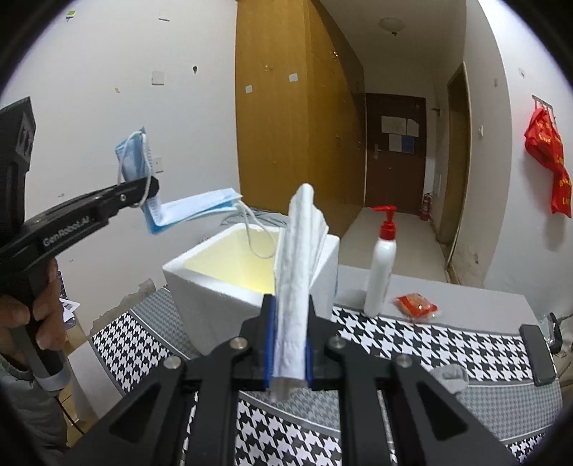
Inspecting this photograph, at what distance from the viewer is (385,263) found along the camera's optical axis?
32.4 cm

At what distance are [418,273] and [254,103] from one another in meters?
2.005

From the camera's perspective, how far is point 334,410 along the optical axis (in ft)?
0.710

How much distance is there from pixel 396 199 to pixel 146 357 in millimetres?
3906

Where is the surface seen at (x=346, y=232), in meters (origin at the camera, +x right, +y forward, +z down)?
(0.752, 2.706, -0.149)

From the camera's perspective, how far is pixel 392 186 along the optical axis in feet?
11.038

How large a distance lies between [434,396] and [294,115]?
1.505 meters

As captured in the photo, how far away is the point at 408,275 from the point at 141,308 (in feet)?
6.508

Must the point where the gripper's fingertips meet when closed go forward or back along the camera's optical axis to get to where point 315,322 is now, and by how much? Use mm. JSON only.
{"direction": "back", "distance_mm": 35}

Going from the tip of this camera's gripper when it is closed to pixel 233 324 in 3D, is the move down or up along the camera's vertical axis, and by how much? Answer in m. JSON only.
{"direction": "down", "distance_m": 0.047}

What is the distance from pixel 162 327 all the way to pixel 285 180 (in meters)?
1.306

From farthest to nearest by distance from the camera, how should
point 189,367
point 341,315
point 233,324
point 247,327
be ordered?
point 341,315 → point 233,324 → point 247,327 → point 189,367

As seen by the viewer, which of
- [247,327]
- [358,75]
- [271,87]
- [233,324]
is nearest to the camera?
[247,327]

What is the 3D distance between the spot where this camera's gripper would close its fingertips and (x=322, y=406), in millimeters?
202

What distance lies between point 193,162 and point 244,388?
1.417 m

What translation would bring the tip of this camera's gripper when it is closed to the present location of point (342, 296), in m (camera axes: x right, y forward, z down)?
(0.113, 0.308, 0.073)

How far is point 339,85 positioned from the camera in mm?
1692

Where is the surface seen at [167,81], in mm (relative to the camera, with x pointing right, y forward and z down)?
(-689, 868, -937)

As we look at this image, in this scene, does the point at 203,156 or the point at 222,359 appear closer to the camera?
the point at 222,359

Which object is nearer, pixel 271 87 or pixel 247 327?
pixel 247 327

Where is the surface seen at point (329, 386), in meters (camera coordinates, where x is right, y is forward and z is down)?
(0.015, 0.065, 0.051)

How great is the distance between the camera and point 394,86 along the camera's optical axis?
2619 mm

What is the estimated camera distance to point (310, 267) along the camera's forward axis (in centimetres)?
10.9

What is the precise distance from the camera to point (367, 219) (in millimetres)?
3146

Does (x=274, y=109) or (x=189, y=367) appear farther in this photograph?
(x=274, y=109)

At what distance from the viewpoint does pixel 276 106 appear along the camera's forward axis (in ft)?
4.224

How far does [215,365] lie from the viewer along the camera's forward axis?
6.4cm
